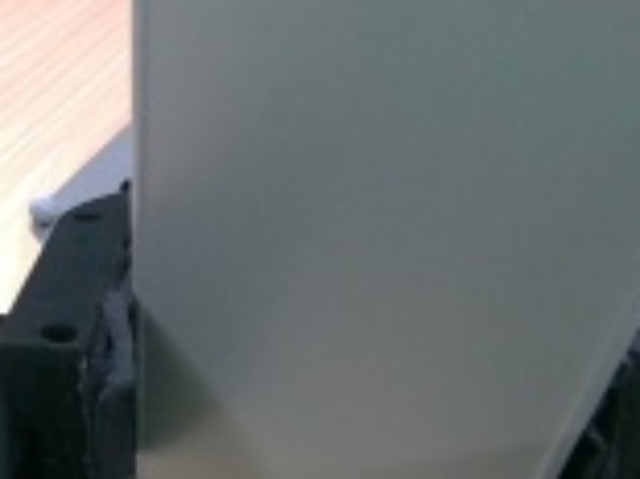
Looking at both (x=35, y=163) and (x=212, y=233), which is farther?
(x=35, y=163)

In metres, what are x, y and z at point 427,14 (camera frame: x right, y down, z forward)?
(0.007, -0.016, 0.062)

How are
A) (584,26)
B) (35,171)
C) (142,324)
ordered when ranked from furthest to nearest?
(35,171), (142,324), (584,26)

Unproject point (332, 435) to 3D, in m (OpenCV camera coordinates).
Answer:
(0.001, 0.019, 0.089)

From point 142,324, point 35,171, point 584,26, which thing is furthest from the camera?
point 35,171

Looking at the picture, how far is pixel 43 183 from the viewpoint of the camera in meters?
0.429

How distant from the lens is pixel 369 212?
0.073 metres

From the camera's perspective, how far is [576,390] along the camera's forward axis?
8.1cm

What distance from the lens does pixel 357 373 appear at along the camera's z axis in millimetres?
84

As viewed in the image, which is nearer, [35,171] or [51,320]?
[51,320]

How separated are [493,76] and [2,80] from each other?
481 mm

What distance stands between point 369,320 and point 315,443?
0.057ft

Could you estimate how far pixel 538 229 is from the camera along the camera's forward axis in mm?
71

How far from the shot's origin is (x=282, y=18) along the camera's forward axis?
0.064 metres

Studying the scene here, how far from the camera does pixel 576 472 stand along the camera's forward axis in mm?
88

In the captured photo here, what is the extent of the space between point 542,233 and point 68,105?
451mm

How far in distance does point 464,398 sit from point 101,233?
0.043 meters

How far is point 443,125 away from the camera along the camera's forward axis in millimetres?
67

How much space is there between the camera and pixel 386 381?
0.084 m

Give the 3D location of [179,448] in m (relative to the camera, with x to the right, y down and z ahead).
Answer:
(-0.015, 0.022, 0.094)

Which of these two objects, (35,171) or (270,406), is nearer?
(270,406)

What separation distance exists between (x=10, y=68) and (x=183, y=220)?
0.476 metres
